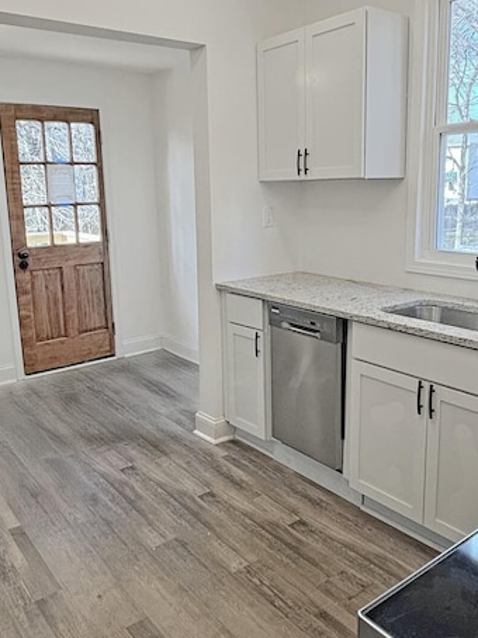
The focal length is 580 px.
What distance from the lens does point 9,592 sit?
90.0 inches

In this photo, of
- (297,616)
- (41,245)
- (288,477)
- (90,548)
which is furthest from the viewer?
(41,245)

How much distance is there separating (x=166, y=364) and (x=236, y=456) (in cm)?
185

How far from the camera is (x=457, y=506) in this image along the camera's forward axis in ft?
7.46

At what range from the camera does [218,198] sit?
3199mm

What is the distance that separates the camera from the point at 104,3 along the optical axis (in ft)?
8.41

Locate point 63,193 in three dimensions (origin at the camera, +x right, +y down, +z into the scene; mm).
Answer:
(-1423, -1037, 4709)

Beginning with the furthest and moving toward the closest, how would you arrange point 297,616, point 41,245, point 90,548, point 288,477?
point 41,245
point 288,477
point 90,548
point 297,616

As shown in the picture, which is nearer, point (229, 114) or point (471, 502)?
point (471, 502)

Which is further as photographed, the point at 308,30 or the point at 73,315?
the point at 73,315

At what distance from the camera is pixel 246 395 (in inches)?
129

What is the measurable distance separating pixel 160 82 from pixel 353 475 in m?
3.63

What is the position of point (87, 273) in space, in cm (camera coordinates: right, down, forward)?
(-128, -40, 496)

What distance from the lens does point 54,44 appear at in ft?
12.5

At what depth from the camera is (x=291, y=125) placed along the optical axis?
3.08 m

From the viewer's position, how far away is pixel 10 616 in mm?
2163

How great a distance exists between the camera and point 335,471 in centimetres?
284

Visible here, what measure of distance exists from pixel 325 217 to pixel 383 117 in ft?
2.56

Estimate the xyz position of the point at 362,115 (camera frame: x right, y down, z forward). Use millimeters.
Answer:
(589, -976, 2709)

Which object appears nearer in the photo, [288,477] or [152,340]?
[288,477]

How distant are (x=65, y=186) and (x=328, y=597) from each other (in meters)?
3.71

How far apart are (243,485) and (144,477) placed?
532 millimetres

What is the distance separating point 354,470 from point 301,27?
7.72ft
